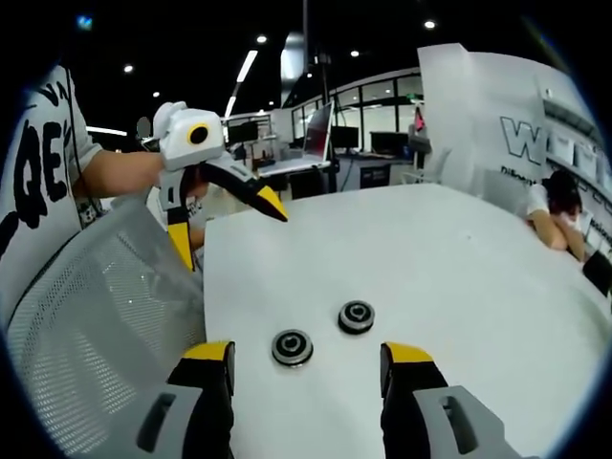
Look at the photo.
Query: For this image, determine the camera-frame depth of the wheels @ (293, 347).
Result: 19 cm
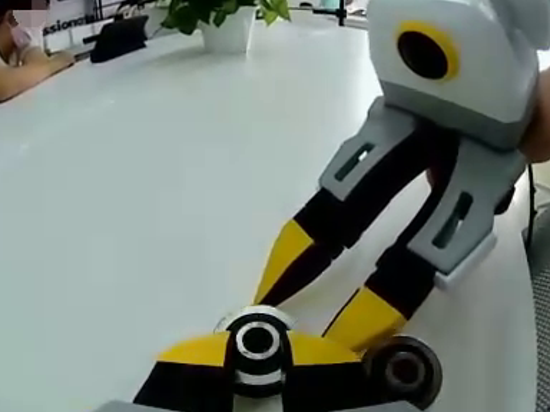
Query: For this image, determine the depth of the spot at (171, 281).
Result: 17 cm
